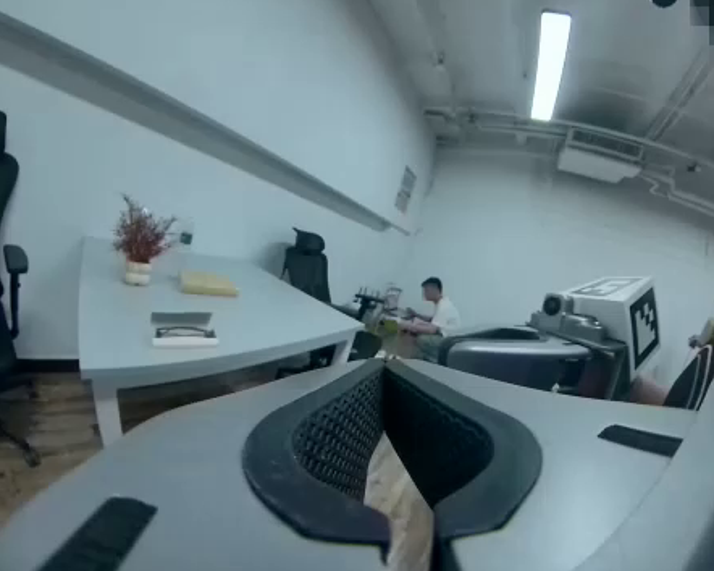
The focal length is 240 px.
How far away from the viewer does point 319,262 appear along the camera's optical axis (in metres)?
1.912

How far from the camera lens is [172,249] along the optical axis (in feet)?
3.994

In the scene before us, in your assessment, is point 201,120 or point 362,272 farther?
point 362,272

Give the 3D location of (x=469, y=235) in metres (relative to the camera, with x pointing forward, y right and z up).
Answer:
(3.082, 1.541, 0.658)

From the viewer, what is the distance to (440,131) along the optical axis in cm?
295.7

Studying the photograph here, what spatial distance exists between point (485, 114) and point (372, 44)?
1659 mm

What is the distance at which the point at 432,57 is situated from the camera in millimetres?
1689

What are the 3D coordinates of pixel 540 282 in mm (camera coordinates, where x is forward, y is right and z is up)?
(2613, 2289, -36)

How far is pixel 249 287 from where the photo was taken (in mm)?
1161

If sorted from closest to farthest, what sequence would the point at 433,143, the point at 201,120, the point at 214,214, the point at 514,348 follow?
the point at 514,348 < the point at 201,120 < the point at 214,214 < the point at 433,143

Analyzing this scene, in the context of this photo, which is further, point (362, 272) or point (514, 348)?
point (362, 272)

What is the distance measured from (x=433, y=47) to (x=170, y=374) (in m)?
2.608

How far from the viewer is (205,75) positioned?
2.735ft

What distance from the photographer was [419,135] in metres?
2.672

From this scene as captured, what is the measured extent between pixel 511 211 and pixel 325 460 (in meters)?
3.538

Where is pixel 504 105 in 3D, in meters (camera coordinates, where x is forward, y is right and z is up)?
(2.062, 1.731, 2.052)

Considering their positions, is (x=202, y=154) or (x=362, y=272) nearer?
(x=202, y=154)

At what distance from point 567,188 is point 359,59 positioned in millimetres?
2978

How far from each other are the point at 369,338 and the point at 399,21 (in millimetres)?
2720

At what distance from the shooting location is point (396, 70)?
6.145 feet

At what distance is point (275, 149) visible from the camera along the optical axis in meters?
1.337

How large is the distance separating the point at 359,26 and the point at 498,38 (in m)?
1.240

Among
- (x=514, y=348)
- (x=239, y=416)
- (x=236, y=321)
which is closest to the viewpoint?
(x=239, y=416)
